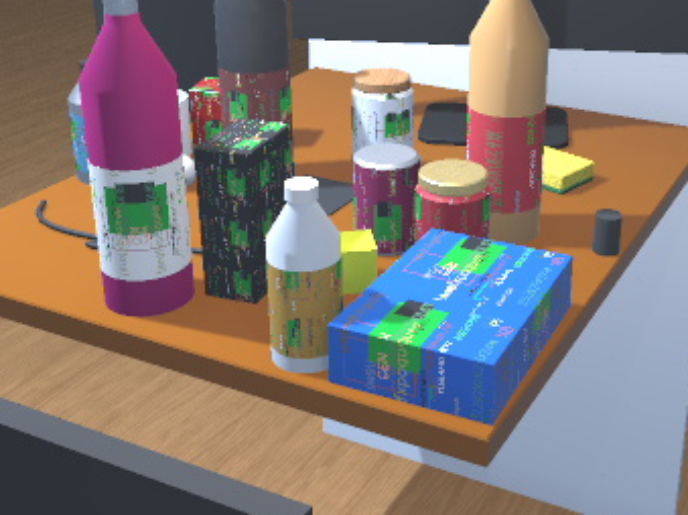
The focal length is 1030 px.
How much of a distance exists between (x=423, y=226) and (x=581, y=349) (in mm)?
775

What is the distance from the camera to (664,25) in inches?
55.62

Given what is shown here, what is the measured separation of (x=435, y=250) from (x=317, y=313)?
6.47 inches

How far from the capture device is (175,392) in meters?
2.348

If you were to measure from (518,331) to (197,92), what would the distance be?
0.728 m

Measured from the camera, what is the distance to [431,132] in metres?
1.489

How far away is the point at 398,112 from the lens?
1298 mm

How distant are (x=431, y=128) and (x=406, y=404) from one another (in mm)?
681

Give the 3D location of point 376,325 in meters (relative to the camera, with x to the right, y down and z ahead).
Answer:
(0.029, 0.058, 0.909)

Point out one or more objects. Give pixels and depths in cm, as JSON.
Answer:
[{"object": "cube", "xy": [358, 260], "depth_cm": 106.9}, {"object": "cylinder", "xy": [607, 232], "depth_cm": 112.8}, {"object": "bottle", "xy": [252, 41], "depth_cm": 124.8}]

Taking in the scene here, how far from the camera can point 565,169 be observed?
1.306 m

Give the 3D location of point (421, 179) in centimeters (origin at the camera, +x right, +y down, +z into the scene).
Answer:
(8.2, -8.3, 109.9)

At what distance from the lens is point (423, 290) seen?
96.1 cm

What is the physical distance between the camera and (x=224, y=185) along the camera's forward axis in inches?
40.35

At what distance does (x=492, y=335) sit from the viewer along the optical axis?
0.886m
